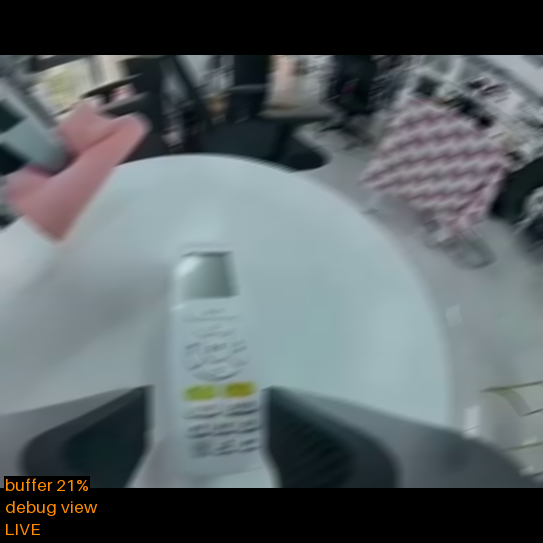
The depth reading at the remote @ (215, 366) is 9 cm.
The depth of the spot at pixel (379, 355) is 15 cm.
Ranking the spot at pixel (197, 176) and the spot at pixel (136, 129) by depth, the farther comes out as the spot at pixel (197, 176).
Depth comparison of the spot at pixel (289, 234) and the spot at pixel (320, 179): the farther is the spot at pixel (320, 179).
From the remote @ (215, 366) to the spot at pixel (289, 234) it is 15 cm.
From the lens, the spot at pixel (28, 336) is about 10 cm away.
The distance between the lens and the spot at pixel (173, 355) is 9 cm.
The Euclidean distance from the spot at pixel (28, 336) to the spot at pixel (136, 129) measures 19 cm.
